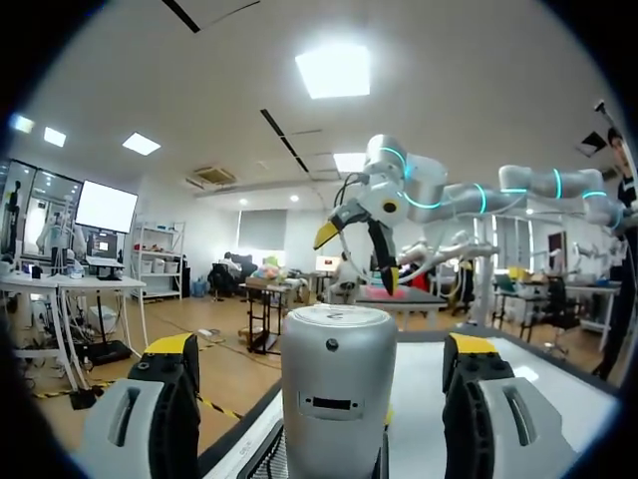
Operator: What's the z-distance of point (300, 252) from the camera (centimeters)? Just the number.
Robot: 496.0
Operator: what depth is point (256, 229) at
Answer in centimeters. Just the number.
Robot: 518.8
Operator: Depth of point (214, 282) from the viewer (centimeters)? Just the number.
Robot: 434.3
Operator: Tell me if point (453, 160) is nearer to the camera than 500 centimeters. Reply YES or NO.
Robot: YES
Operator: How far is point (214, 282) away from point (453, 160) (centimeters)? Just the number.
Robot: 531.1
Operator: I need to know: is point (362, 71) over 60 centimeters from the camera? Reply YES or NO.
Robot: YES
